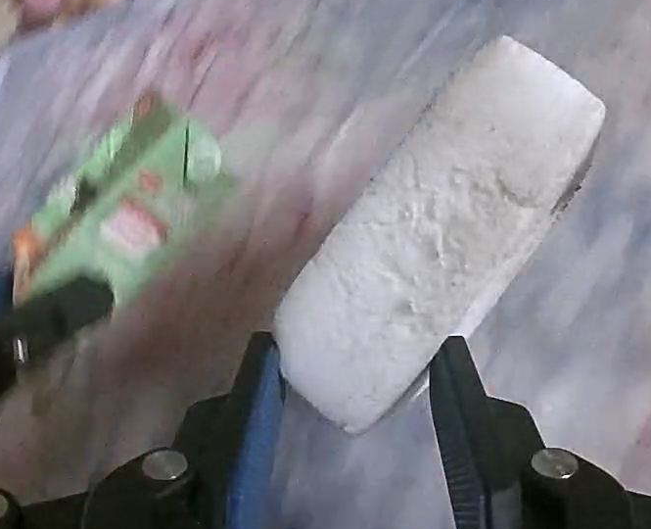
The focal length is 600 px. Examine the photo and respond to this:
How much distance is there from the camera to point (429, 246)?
0.116m

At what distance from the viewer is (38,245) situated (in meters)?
0.207

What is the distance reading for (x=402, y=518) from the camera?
0.483 feet

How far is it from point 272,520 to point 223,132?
0.177m

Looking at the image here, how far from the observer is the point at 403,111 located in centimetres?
21.9

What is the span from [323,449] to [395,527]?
33 millimetres

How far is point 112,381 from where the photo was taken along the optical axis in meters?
0.232

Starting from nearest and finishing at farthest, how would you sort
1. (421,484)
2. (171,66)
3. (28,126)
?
(421,484), (171,66), (28,126)

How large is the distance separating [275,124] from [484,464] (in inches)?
7.92

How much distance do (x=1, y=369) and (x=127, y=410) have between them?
0.065 m

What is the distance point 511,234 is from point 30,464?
22.9 centimetres

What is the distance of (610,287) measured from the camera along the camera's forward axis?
14.6cm

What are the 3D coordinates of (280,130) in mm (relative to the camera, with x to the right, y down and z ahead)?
(-19, -57, 253)

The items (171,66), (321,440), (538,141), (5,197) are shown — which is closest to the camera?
(538,141)

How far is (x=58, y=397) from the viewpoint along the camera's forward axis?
0.246 m

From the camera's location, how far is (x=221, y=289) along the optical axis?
22.3 centimetres

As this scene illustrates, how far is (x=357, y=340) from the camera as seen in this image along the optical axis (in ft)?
0.391

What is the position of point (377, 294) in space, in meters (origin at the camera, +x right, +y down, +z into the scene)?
(0.010, 0.006, 0.119)

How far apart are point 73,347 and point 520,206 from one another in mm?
214

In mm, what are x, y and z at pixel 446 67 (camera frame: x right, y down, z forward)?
(46, -75, 218)

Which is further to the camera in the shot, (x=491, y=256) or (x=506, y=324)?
(x=506, y=324)

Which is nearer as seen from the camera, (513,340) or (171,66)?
(513,340)

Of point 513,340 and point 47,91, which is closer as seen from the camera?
point 513,340
